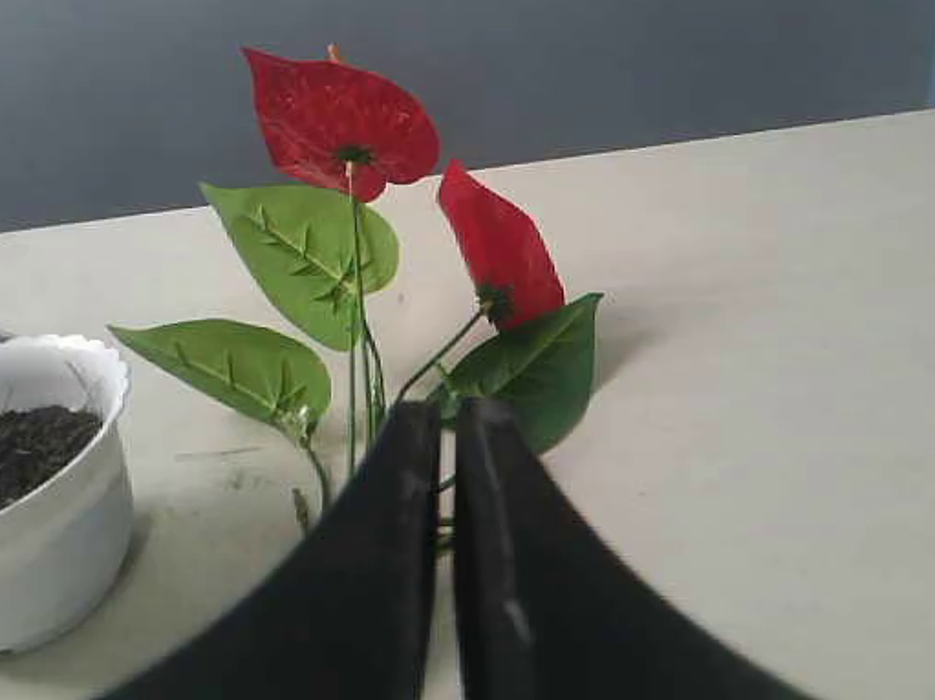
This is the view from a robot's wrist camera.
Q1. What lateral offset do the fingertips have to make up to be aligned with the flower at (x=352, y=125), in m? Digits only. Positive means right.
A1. -0.046

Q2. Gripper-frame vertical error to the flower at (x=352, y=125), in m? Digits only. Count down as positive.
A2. 0.040

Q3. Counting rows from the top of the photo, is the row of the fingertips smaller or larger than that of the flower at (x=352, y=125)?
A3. larger

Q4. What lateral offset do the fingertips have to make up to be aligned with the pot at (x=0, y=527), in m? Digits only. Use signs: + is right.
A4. -0.150

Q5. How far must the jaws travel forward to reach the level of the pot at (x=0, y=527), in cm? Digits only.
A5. 15.3

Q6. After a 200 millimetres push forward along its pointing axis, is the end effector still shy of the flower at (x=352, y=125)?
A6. yes

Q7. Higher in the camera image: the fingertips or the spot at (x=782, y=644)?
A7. the fingertips

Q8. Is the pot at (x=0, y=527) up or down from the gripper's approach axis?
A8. down

